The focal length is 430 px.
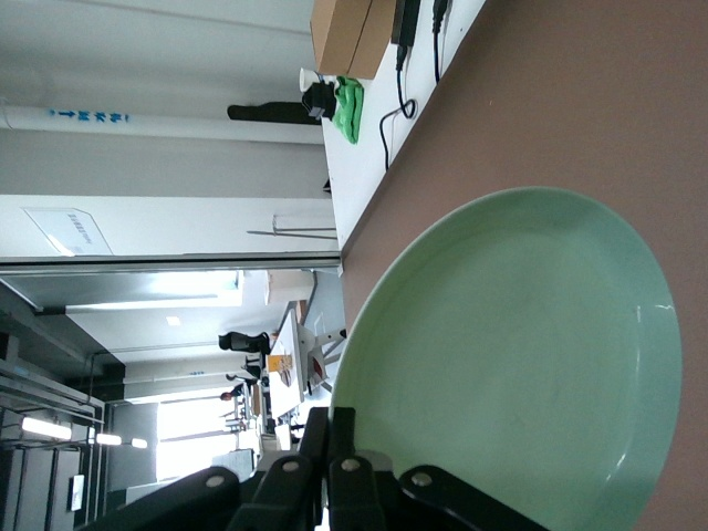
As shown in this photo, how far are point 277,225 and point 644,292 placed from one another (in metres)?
2.79

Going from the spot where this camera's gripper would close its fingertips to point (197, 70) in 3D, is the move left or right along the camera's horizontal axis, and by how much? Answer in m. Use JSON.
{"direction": "left", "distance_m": 0.914}

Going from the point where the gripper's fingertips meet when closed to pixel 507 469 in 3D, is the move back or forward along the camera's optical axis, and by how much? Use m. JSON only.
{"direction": "forward", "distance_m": 0.025}

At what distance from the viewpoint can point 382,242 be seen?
94.7 centimetres

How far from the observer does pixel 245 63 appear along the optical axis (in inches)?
97.69

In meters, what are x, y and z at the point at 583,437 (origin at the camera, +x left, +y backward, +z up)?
(-0.104, -0.195, -0.077)

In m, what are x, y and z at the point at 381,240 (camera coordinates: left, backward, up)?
(-0.052, -0.954, 0.066)

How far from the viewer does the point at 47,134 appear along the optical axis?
2.44m

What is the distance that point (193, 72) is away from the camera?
2.46 meters

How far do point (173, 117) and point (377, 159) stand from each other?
6.767 ft

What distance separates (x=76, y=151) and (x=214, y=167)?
75.8 cm

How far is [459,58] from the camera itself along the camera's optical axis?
62.0 centimetres

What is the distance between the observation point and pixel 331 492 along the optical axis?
102mm

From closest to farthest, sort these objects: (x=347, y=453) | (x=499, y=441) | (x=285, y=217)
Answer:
(x=347, y=453) → (x=499, y=441) → (x=285, y=217)

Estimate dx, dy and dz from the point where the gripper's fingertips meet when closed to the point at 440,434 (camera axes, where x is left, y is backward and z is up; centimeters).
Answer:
(-4.6, -1.7, -0.7)

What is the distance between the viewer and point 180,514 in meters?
0.10

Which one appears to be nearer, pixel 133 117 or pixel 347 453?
pixel 347 453

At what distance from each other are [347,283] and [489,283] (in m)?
1.05

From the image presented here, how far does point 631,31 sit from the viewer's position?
0.36 meters

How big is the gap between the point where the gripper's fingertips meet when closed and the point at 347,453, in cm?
3.9

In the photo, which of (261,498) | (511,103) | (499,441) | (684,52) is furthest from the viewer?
(511,103)

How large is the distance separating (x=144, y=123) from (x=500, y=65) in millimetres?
2504

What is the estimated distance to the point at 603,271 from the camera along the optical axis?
0.18 metres

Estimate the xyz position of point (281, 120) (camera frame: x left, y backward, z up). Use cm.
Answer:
(47.8, -269.0, 94.5)

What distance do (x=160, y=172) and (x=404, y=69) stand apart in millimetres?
2136

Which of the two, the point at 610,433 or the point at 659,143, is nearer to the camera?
the point at 610,433

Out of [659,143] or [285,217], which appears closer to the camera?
[659,143]
